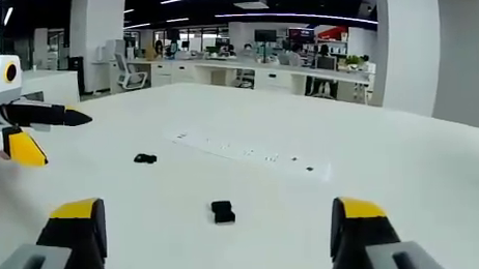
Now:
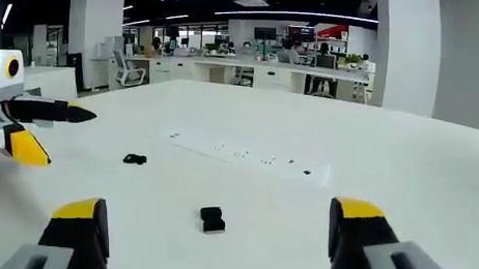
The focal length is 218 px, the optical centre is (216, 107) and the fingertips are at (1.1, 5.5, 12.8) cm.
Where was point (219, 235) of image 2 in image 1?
[228, 227]
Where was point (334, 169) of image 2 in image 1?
[335, 166]
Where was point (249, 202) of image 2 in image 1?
[255, 196]
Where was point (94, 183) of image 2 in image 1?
[95, 183]
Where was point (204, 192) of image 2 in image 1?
[212, 189]
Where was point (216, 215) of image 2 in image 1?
[226, 208]
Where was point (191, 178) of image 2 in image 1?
[199, 175]
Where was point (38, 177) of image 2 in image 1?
[37, 179]
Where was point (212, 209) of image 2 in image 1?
[222, 203]
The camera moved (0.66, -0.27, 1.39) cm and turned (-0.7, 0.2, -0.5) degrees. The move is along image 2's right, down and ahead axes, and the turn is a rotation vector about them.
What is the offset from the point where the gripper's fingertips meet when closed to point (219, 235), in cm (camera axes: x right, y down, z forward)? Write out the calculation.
In image 1: (228, 227)
Lens distortion: too large to triangulate
Estimated depth ≈ 16.6 cm
Right of the camera ≈ 0.2 cm
Down from the camera ≈ 11.2 cm
From the fingertips = (right, down, depth) - fingertips = (0.2, 11.2, 16.6) - (1.1, 5.5, 12.8) = (-0.9, 5.7, 3.8) cm
Between the fingers? no
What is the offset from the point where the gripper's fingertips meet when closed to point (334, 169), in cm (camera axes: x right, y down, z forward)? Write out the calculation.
In image 1: (335, 166)
Lens distortion: too large to triangulate
Estimated depth ≈ 26.7 cm
Right of the camera ≈ 16.6 cm
Down from the camera ≈ 8.8 cm
From the fingertips = (right, down, depth) - fingertips = (16.6, 8.8, 26.7) - (1.1, 5.5, 12.8) = (15.5, 3.3, 13.9) cm
Between the fingers? no
